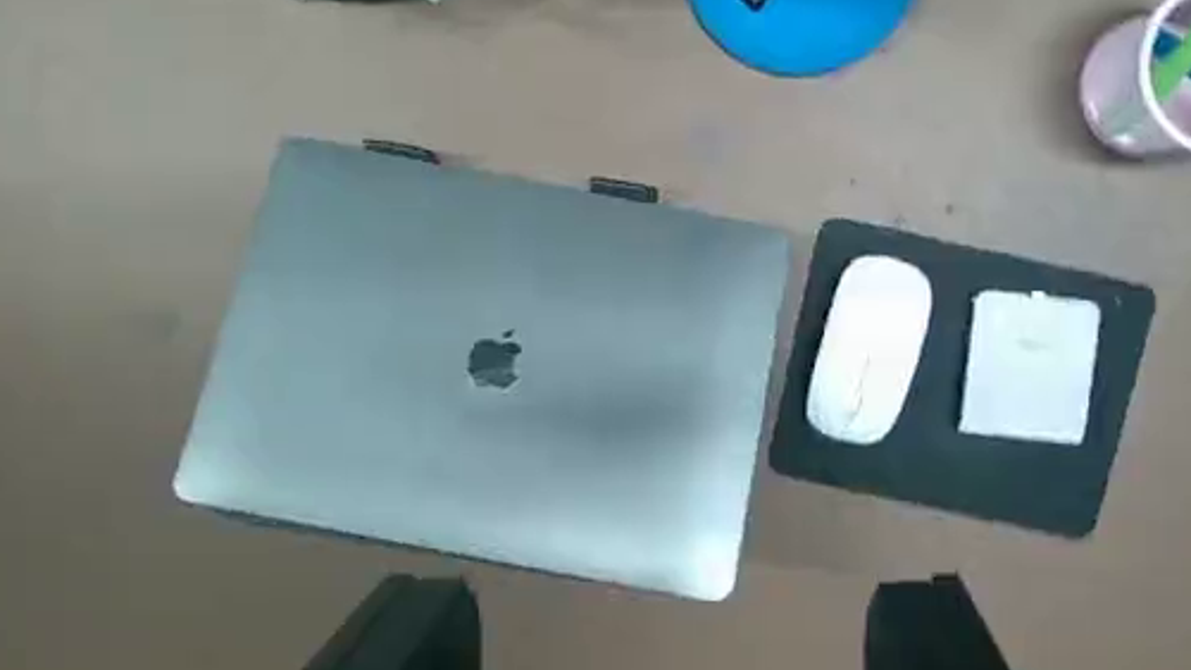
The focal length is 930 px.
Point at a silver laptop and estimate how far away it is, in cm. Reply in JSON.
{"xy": [470, 361], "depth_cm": 51.2}
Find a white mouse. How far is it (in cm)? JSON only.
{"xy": [882, 301], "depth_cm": 53.6}
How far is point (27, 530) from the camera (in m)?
0.60
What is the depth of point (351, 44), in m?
0.55
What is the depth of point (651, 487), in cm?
50.1
